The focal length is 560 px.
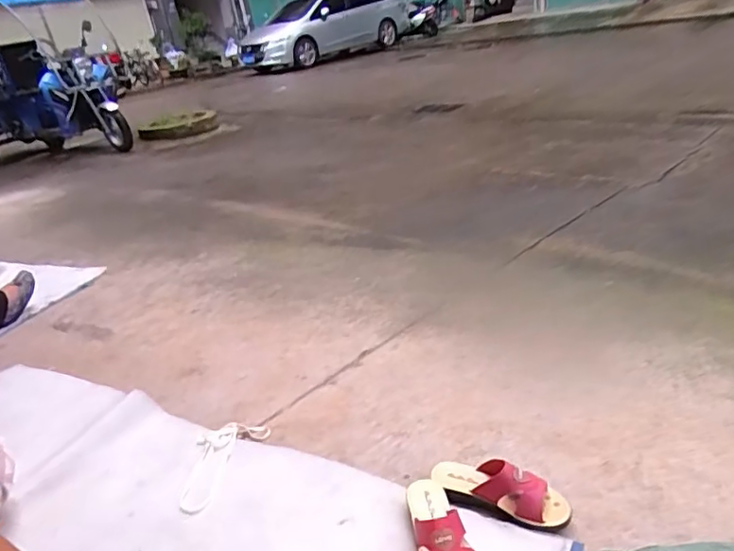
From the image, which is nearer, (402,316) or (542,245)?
(402,316)

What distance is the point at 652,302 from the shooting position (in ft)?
4.989

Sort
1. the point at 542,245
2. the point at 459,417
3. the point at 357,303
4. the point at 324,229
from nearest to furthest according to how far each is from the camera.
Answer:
1. the point at 459,417
2. the point at 357,303
3. the point at 542,245
4. the point at 324,229

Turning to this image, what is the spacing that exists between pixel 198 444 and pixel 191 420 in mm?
98

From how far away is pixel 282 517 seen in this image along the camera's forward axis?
96.3cm

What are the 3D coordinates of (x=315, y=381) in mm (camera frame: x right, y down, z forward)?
(-126, 257, 1359)

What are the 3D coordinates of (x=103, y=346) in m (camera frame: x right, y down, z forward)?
(-0.770, 0.209, 1.630)

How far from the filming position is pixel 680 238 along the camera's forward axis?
1.834 meters

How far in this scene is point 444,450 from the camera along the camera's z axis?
1.104 m

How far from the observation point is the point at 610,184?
8.396 ft

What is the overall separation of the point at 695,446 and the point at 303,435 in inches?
29.94

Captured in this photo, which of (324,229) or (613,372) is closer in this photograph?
(613,372)

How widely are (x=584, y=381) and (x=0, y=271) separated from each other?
2.131 m

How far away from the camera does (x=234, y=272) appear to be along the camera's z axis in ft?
6.816

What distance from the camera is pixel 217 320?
1.755 metres

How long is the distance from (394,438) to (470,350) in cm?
34.8

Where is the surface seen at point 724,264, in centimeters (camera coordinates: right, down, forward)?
(105.6, -3.2, 164.9)

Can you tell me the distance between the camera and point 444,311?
1.567m

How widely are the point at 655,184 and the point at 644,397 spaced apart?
1.737 meters

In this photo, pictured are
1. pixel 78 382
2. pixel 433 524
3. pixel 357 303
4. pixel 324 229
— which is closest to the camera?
pixel 433 524

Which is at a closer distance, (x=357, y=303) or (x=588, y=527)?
(x=588, y=527)

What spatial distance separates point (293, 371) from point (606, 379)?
729mm

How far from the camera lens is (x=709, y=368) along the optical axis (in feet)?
4.036
